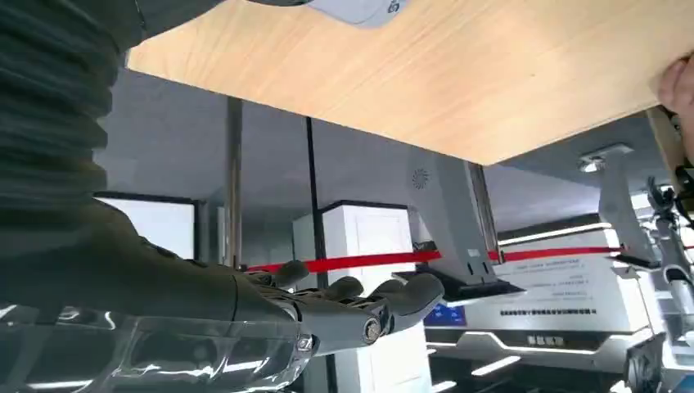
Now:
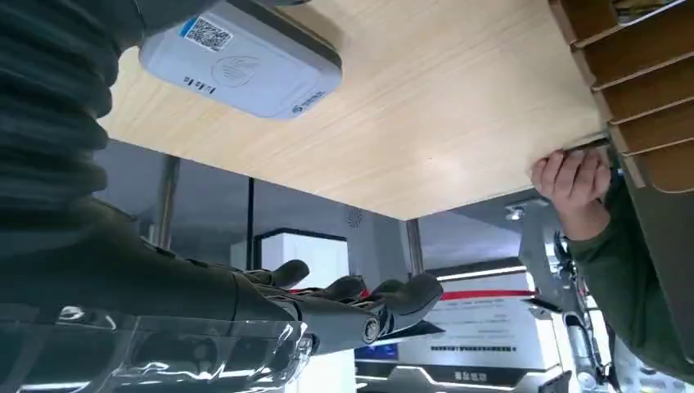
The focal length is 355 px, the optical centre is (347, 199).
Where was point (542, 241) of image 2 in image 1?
[626, 193]
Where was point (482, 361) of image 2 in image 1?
[558, 325]
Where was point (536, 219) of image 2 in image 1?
[618, 168]
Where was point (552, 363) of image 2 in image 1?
[640, 325]
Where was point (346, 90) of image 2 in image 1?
out of view
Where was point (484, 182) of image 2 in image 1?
[591, 106]
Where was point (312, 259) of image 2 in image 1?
[372, 230]
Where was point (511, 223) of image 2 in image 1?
[588, 176]
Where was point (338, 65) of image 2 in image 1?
out of view
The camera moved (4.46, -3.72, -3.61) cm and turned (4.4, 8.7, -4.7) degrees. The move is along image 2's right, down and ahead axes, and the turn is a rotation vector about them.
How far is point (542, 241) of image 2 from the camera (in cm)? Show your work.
Match in image 1: (626, 193)
Lens distortion: small
Corrected for the turn = (626, 193) rotated by (-4.4, -8.7, 4.7) degrees = (547, 238)
Disparity in x = 547 - 542 = 5 px, too small to triangulate
Depth ≈ 311.0 cm
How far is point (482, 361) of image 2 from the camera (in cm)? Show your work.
Match in image 1: (558, 325)
Lens distortion: small
Corrected for the turn = (558, 325) rotated by (-4.4, -8.7, 4.7) degrees = (485, 360)
Disparity in x = 485 - 482 = 3 px, too small to triangulate
Depth ≈ 604.7 cm
